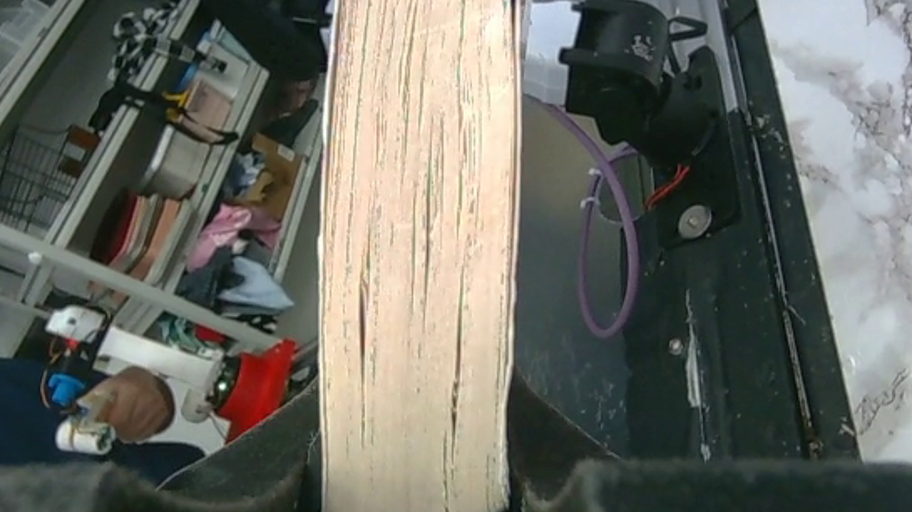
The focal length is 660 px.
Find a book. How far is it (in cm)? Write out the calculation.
Position in the image: (422, 121)
Opposite edges: (323, 191), (517, 197)
Size in pixels = sqrt((517 - 323)^2 + (197 - 191)^2) = 194 px
Physical size ≈ 2.7 cm
Depth = focal length * physical size / size in pixels = 660 * 2.7 / 194 = 9.2 cm
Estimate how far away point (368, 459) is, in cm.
8.2
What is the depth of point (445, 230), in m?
0.09
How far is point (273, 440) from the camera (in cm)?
8.4
